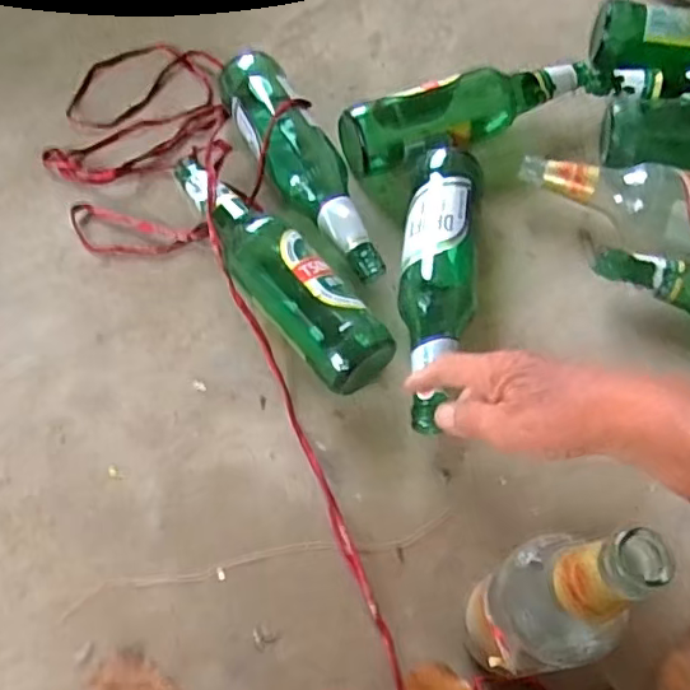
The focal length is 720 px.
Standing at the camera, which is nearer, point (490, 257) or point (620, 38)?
point (490, 257)

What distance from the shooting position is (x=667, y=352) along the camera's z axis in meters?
0.63

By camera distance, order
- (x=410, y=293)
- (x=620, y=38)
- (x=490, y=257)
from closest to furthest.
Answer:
(x=410, y=293)
(x=490, y=257)
(x=620, y=38)

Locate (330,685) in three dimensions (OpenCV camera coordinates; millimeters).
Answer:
(-10, 240, 505)

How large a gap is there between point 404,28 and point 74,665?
28.48 inches

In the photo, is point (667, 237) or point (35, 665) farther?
point (667, 237)

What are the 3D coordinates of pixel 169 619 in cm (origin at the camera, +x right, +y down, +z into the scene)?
(-12.8, 20.1, 52.3)

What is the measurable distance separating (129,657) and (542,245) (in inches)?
19.78

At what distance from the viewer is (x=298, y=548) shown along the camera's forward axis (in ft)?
1.81

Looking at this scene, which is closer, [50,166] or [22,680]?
[22,680]

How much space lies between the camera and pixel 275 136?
67.3 centimetres

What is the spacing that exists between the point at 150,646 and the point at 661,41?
0.75 m

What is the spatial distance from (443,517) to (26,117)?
1.944 feet

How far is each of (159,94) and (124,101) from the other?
0.124ft

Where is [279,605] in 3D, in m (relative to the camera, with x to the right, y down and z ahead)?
(-0.049, 0.194, 0.532)

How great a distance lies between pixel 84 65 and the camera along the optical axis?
0.79 meters

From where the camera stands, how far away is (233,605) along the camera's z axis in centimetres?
53.0

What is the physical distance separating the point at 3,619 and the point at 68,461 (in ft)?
0.40

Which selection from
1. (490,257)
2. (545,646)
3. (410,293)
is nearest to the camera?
(545,646)

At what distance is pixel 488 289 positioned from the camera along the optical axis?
65.8 cm

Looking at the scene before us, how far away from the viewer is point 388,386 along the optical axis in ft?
2.04

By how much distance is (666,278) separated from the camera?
24.51 inches

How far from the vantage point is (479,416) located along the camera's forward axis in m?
0.46
